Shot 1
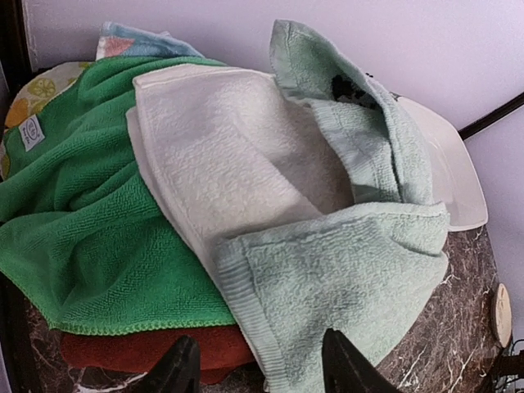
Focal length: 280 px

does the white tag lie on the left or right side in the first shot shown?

left

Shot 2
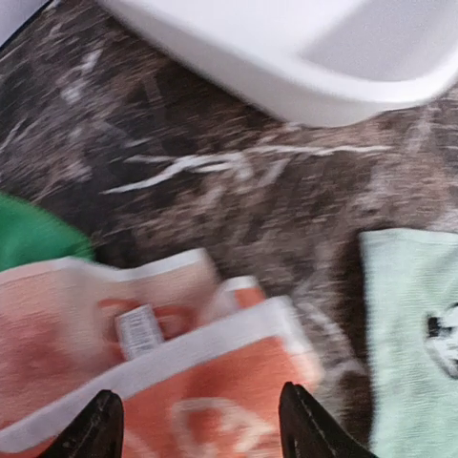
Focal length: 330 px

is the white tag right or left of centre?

left

